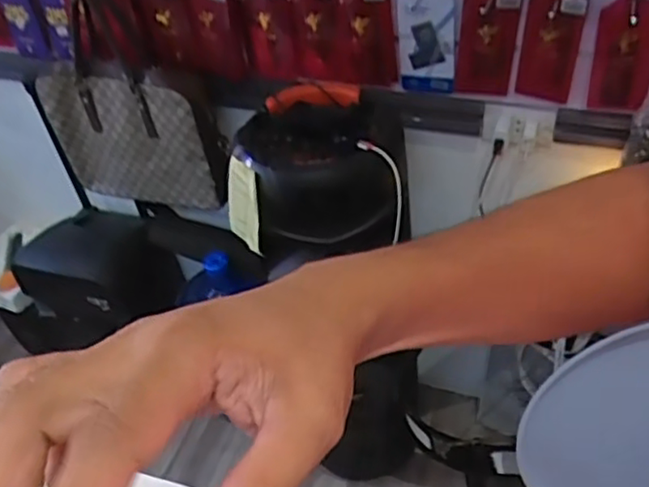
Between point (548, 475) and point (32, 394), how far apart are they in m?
1.22

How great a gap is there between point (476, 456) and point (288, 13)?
3.074 ft

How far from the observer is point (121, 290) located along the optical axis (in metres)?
1.41

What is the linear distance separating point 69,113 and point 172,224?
34.9 centimetres

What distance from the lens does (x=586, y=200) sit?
348 millimetres

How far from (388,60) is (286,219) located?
30.0 centimetres

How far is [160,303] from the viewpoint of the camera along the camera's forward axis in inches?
59.28

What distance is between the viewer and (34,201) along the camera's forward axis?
1661 millimetres

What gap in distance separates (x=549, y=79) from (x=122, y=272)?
0.95 metres

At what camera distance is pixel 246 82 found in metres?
1.13

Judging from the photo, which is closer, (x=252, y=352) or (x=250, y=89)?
(x=252, y=352)

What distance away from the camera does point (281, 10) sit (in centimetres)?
99.5

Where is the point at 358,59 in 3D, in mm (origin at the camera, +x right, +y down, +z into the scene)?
(55, -286, 1038)

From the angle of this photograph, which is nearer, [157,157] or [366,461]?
[157,157]

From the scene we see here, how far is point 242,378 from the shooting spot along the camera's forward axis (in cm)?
21.8

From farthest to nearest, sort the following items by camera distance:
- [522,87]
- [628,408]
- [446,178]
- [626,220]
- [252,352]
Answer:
1. [446,178]
2. [628,408]
3. [522,87]
4. [626,220]
5. [252,352]

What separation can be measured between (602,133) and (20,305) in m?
1.30

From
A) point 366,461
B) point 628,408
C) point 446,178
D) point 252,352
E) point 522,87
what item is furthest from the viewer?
point 366,461

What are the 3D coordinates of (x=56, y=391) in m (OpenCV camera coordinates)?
(-0.082, 0.045, 0.200)

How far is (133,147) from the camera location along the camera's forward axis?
1201 millimetres

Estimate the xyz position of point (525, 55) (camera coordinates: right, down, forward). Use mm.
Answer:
(298, -277, 967)

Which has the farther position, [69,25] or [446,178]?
[446,178]

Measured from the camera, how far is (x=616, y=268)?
0.34m
